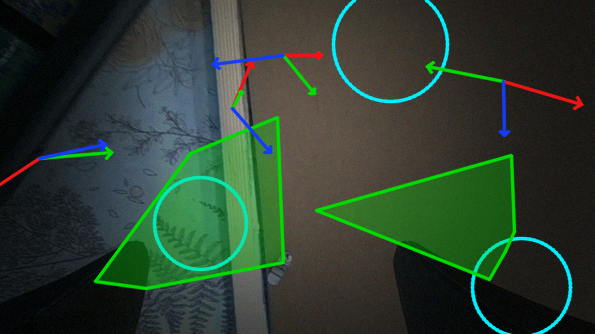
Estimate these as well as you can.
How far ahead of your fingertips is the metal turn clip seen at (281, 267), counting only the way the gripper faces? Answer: 2.5in
